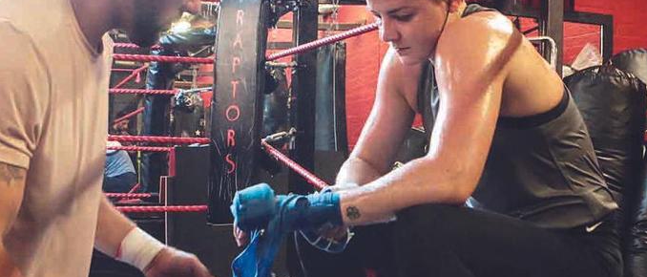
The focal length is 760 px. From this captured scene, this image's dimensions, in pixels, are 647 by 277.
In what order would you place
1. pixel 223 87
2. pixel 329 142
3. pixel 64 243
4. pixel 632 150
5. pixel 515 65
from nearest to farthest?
pixel 64 243
pixel 515 65
pixel 632 150
pixel 223 87
pixel 329 142

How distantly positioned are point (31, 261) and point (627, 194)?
206 centimetres

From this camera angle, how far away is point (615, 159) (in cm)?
253

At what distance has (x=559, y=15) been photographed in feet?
12.2

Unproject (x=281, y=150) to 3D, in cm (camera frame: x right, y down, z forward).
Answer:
(-23, 6, 420)

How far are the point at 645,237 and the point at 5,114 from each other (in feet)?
7.27

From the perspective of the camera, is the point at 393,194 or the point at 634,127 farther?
the point at 634,127

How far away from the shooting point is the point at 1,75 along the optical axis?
0.91 m

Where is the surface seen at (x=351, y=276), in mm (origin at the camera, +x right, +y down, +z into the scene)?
(55, 265, 1469)

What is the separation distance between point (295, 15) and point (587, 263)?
2.45 m

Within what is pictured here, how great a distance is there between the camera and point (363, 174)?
1704mm

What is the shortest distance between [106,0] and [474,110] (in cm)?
63

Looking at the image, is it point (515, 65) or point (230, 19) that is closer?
point (515, 65)

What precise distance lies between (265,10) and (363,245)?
189 centimetres

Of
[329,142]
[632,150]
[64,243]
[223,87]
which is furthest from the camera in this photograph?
[329,142]

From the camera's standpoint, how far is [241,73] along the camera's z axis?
3.14 meters

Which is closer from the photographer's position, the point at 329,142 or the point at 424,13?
the point at 424,13

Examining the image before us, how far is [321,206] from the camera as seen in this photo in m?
1.27

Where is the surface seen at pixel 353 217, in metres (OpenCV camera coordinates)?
(0.05, 0.13, 1.27)

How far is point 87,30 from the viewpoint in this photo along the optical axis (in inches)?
43.6

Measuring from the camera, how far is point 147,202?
4.69 m

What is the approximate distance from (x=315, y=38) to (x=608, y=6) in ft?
10.4

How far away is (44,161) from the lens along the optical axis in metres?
1.05
